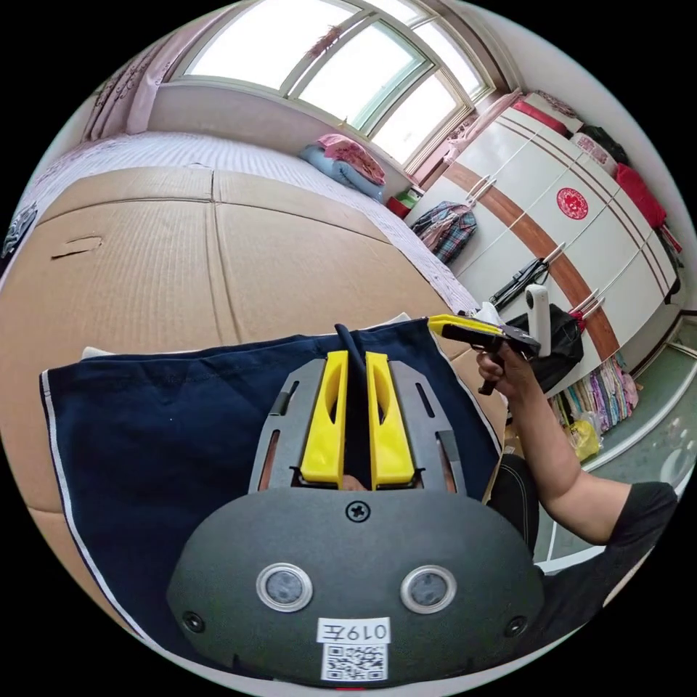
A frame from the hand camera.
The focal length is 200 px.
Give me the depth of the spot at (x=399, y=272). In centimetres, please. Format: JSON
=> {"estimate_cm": 102.1}
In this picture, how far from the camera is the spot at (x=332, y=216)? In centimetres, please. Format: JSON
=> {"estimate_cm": 98.8}
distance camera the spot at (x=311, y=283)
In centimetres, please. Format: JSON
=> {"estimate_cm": 55.4}
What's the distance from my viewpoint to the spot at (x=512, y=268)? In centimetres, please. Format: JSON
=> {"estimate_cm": 250.0}
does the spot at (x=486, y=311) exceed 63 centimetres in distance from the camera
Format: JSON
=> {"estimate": true}
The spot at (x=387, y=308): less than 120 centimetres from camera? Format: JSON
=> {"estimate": true}
